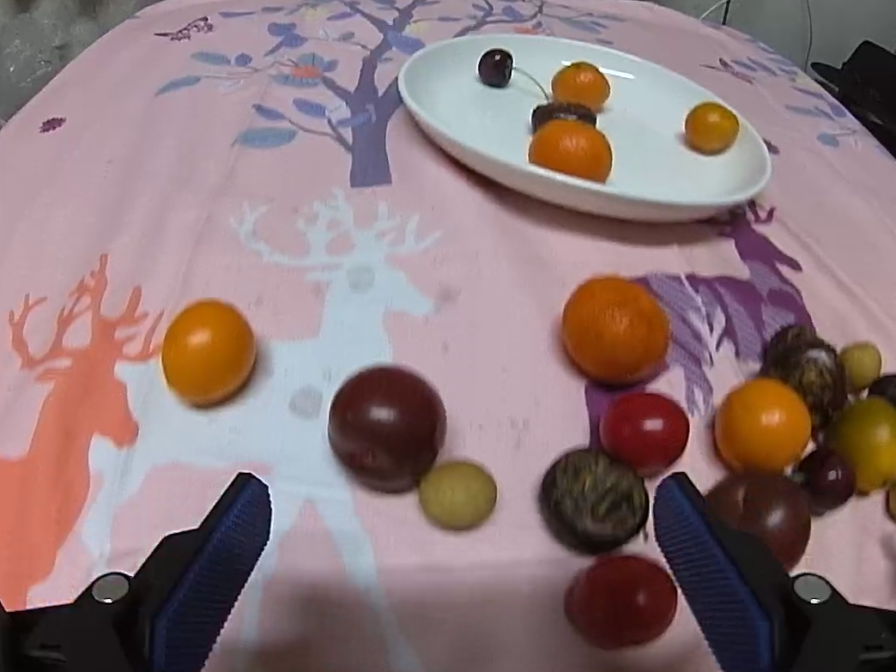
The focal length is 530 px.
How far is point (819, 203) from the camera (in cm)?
33.2
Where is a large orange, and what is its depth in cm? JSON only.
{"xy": [760, 420], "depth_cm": 16.8}
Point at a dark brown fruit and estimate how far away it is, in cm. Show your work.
Position in the image: (384, 412)
Edge pixels: (340, 388), (433, 463)
Apparent size = √((433 - 340)² + (463 - 388)²) = 119 px
Actual size ≈ 3.7 cm
Distance = focal length × actual size / apparent size = 530 × 3.7 / 119 = 16.5 cm
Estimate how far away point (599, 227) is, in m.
0.27
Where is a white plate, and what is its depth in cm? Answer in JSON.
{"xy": [661, 179], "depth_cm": 31.0}
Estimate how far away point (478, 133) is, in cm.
32.0
